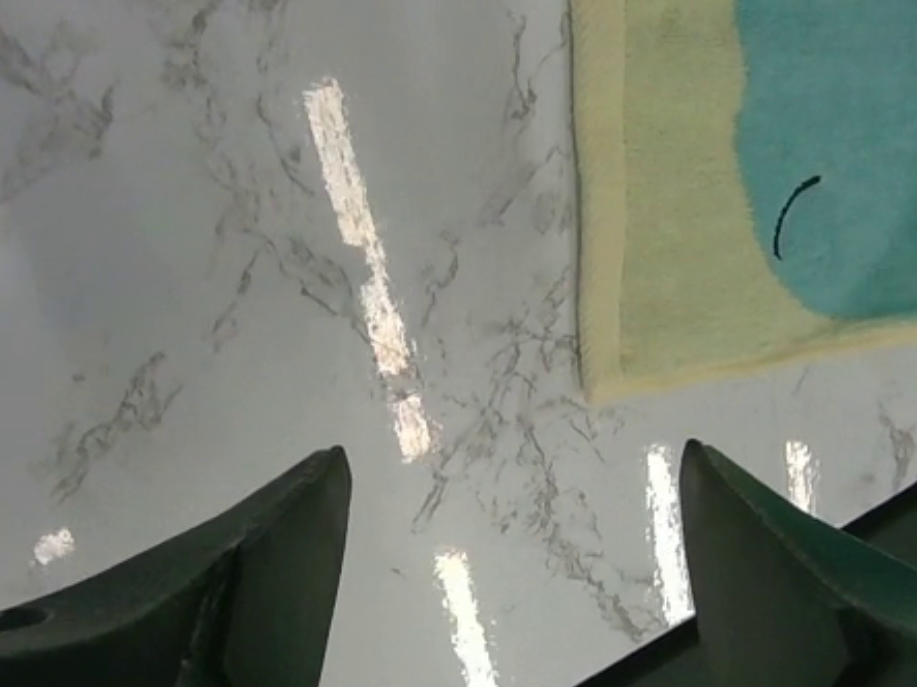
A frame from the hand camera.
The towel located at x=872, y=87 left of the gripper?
No.
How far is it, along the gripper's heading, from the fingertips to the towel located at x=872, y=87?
0.162m.
